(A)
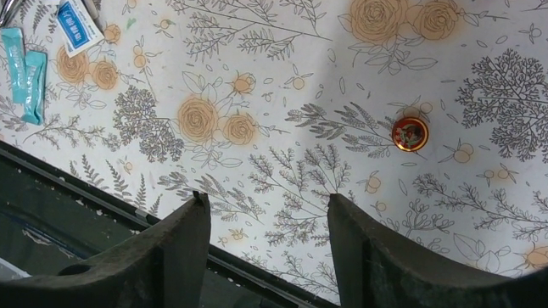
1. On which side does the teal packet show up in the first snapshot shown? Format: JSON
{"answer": "left"}
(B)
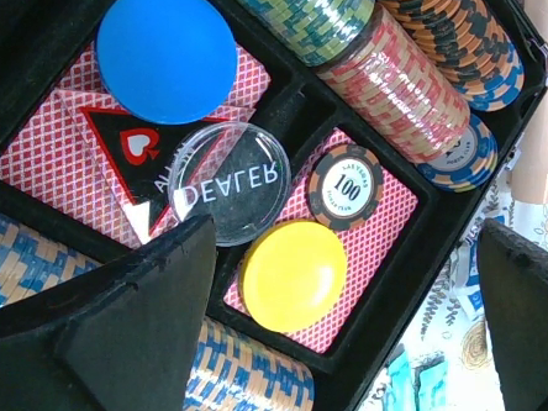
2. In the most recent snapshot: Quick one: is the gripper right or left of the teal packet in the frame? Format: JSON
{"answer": "left"}
